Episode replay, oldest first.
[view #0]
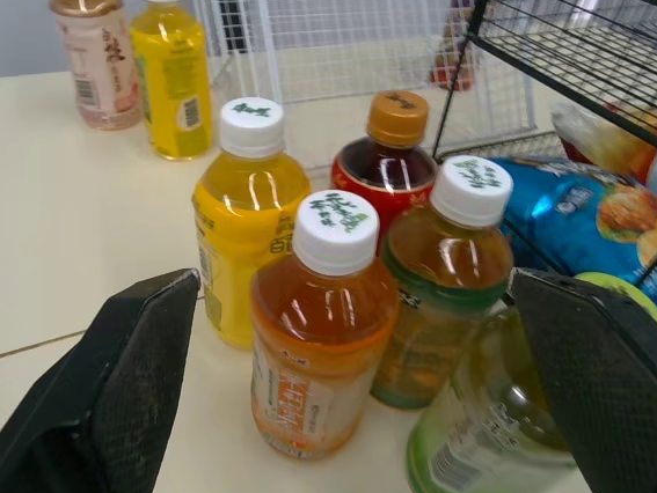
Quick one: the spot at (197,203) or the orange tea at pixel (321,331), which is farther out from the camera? the spot at (197,203)
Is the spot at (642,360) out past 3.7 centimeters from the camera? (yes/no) yes
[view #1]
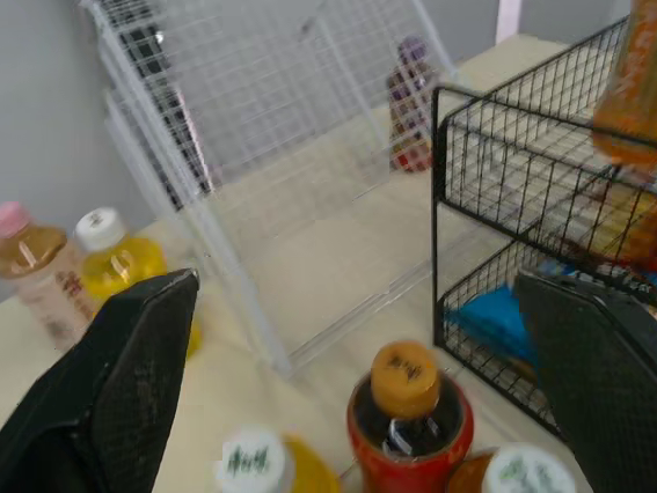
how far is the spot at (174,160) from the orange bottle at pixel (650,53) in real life 28 centimeters
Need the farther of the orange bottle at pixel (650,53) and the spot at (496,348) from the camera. the spot at (496,348)
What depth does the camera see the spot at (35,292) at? 37 centimeters
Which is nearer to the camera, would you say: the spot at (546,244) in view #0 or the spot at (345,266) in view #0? the spot at (345,266) in view #0
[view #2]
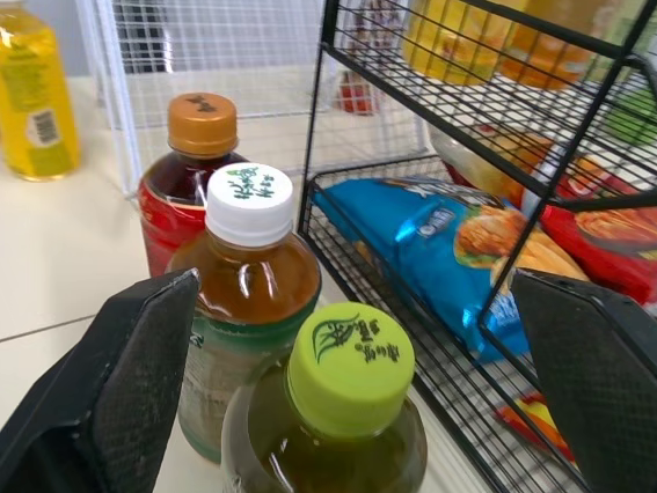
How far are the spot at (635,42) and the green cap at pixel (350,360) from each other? 13 centimeters
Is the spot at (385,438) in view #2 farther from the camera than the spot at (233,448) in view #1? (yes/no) no
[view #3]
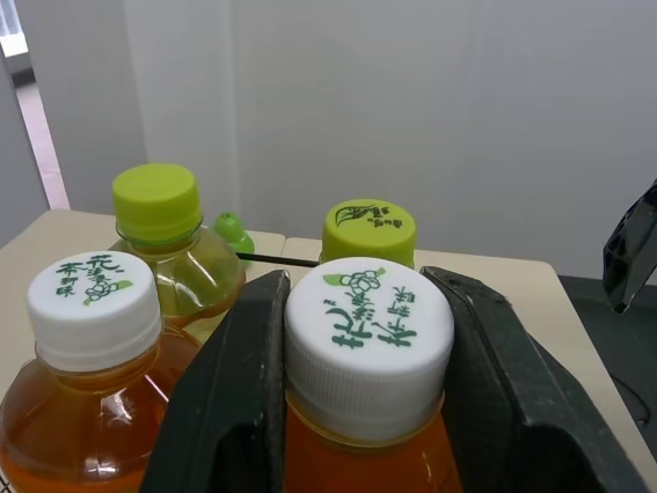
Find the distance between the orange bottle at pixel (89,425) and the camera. 11 centimeters
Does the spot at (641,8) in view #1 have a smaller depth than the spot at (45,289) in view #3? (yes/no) no
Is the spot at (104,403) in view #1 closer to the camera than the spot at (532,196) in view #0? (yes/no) yes
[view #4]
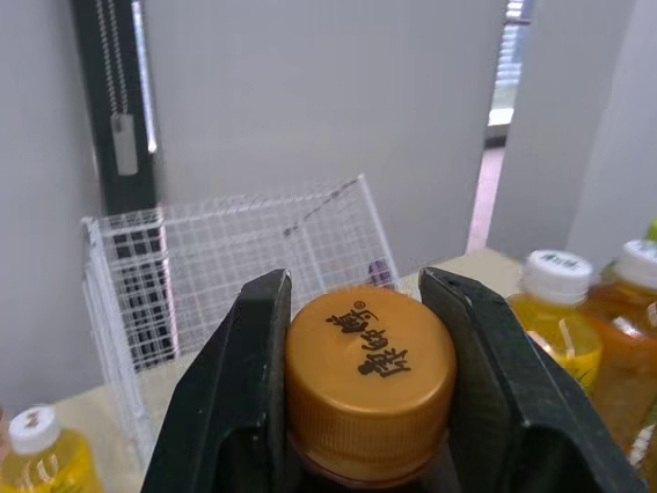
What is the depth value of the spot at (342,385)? 7 centimeters
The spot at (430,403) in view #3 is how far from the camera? 8 centimeters
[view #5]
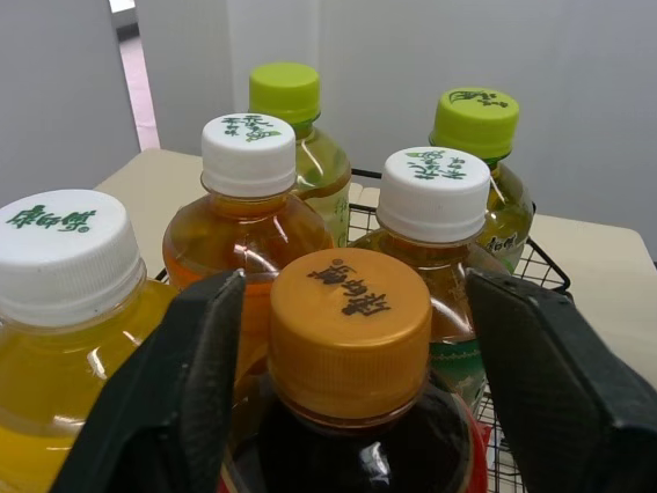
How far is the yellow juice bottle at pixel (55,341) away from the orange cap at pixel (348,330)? 7 centimeters
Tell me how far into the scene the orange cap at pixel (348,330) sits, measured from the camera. 7 centimeters
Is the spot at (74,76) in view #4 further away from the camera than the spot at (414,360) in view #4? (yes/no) yes
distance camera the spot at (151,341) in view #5 7 centimeters
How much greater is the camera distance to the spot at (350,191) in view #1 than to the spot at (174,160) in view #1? 27 centimeters
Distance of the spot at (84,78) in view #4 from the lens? 51 centimeters
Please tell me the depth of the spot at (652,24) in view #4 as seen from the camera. 80 centimeters
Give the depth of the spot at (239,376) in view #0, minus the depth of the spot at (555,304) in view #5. 20 centimeters
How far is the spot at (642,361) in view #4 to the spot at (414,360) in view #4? 24 centimeters
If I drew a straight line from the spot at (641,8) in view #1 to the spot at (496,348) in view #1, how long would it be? 22 centimeters
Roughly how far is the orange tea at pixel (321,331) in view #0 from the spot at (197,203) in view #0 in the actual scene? 10 centimeters
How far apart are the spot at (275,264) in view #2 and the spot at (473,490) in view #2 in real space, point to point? 17 centimeters
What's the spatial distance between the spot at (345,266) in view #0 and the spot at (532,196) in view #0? 21 centimeters
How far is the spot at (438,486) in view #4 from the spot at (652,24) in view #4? 101 centimeters
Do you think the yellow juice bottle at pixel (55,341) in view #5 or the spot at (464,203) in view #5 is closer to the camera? the yellow juice bottle at pixel (55,341) in view #5
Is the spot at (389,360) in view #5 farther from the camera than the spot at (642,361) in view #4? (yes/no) no
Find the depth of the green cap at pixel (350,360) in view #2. 11 centimeters
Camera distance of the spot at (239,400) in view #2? 13 centimeters
